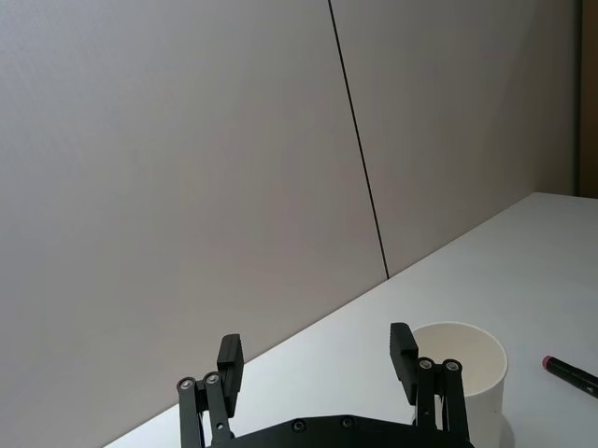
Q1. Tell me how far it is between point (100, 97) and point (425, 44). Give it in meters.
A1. 0.475 m

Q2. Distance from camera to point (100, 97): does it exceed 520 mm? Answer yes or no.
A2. no

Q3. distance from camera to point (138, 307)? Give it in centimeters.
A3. 44.5 cm

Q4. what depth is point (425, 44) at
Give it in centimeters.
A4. 57.8 cm

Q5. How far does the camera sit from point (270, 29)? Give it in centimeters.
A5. 46.0 cm

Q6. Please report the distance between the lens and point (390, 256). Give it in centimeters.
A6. 62.5 cm

